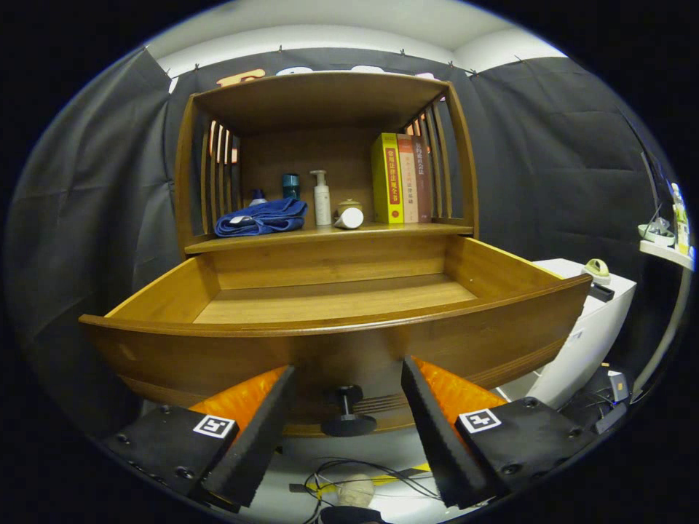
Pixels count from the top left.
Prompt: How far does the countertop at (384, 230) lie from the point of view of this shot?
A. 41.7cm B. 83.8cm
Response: A. 41.7cm

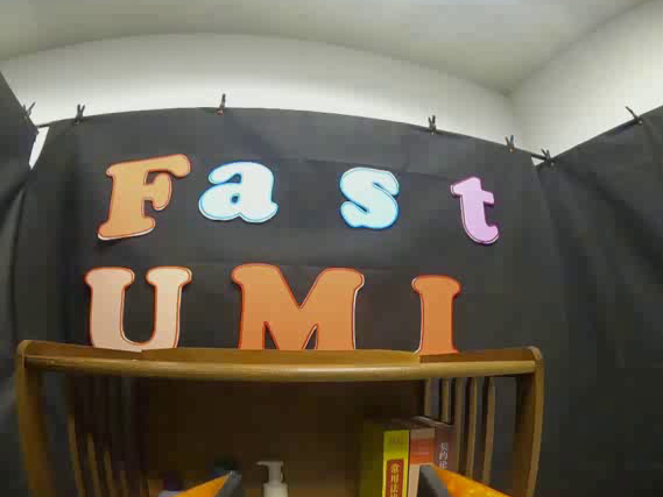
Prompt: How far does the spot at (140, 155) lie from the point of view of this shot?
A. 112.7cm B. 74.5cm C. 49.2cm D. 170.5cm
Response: A. 112.7cm

